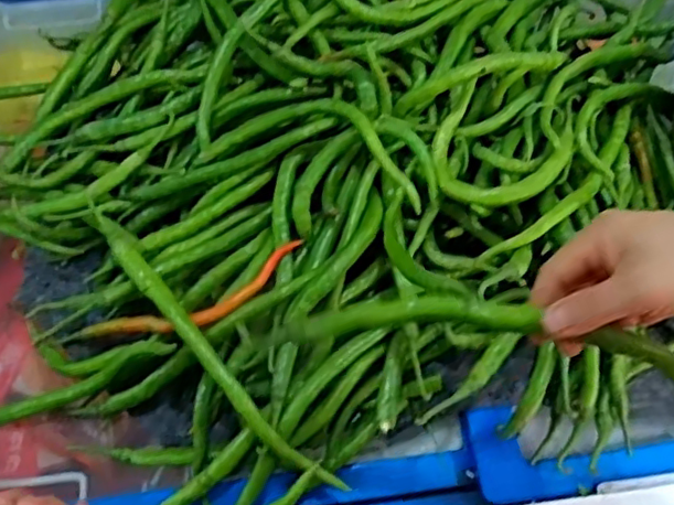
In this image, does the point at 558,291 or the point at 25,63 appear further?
the point at 25,63

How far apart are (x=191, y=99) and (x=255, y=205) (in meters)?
0.126

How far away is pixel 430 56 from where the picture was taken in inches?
25.02

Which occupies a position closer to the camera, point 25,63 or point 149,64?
point 149,64

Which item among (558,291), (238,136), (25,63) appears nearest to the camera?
(558,291)

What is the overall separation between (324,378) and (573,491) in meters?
0.235

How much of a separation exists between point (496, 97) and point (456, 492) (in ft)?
1.151

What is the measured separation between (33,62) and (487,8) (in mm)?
651

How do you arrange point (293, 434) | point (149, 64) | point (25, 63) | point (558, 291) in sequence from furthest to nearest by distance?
point (25, 63)
point (149, 64)
point (293, 434)
point (558, 291)

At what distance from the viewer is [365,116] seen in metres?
0.575

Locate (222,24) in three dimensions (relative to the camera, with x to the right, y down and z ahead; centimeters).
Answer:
(-11.8, -23.3, 66.9)

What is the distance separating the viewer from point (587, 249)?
0.357 m

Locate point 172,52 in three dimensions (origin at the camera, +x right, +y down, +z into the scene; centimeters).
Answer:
(-17.2, -21.0, 68.3)

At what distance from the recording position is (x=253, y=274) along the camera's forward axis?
567 mm

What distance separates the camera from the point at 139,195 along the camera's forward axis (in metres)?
0.608

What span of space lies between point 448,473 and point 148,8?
55.8cm

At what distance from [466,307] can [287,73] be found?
1.146 ft

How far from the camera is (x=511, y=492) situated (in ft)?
1.829

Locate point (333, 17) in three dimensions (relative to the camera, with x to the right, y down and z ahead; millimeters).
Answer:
(-3, -231, 644)

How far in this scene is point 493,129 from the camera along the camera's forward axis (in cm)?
58.4

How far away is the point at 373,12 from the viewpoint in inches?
24.90

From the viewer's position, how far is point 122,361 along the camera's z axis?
54.1 cm

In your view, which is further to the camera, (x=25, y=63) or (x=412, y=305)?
(x=25, y=63)
